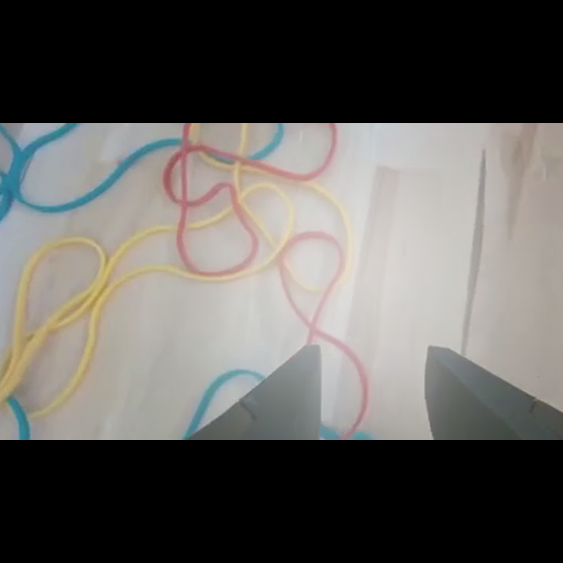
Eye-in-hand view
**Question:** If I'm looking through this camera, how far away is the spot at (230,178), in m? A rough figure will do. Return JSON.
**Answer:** {"value_m": 0.20}

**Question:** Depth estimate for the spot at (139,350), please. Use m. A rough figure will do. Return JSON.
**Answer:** {"value_m": 0.19}

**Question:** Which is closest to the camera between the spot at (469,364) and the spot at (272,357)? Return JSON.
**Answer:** {"value": "spot at (469,364)"}

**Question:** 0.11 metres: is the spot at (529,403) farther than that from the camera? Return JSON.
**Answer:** {"value": false}

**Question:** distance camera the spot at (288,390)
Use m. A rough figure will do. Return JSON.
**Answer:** {"value_m": 0.08}

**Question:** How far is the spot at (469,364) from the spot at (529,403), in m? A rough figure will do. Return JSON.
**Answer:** {"value_m": 0.02}

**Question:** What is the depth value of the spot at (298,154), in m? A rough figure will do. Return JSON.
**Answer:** {"value_m": 0.20}

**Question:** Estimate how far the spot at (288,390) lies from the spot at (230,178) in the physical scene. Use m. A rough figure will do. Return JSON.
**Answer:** {"value_m": 0.14}

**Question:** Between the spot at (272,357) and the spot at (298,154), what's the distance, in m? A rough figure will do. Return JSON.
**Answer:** {"value_m": 0.09}

